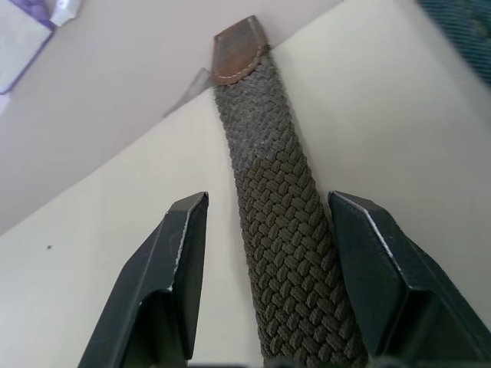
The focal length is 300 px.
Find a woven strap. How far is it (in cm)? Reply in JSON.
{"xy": [304, 312], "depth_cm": 8.0}
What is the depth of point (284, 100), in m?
0.122
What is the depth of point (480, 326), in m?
0.053
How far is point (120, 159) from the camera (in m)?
0.189
